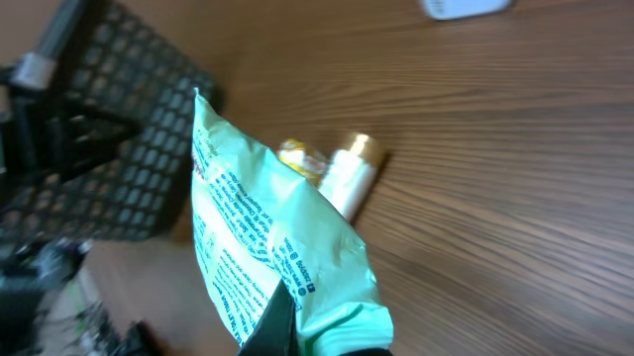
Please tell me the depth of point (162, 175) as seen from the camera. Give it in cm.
Close to 57.5 cm.
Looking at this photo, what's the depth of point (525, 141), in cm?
Looks like 29.1 cm.
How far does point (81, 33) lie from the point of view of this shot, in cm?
Close to 43.4 cm.
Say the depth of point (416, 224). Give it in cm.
32.7 cm, roughly.
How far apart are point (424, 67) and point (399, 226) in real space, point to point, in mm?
Approximately 195 mm.
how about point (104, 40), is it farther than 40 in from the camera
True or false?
False
